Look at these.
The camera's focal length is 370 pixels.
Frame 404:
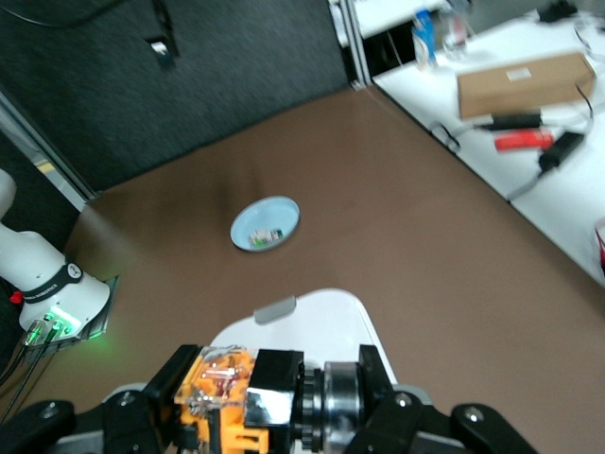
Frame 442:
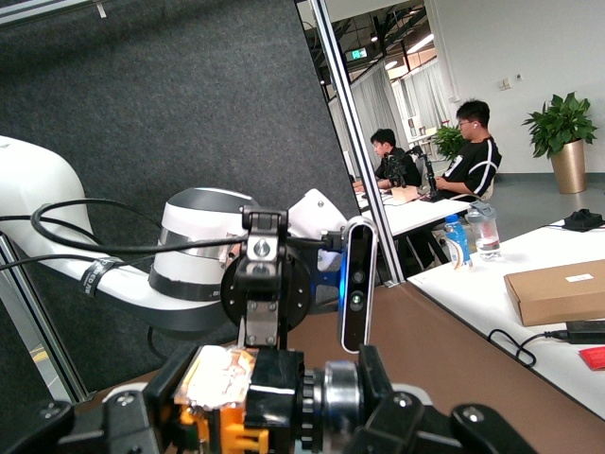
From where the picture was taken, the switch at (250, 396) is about 125 millimetres away.
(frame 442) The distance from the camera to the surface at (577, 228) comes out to 1293 millimetres.
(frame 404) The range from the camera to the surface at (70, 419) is 103 millimetres.
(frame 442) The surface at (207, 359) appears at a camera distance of 143 millimetres.
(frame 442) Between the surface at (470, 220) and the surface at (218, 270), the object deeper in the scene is the surface at (470, 220).
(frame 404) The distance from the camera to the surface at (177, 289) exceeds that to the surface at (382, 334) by 257 millimetres.
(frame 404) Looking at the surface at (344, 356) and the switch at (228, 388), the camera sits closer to the switch at (228, 388).
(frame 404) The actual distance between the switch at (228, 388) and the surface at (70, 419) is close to 47 millimetres.
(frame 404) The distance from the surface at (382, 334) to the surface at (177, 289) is 508 millimetres.
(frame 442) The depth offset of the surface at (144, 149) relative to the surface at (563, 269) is 272 millimetres.
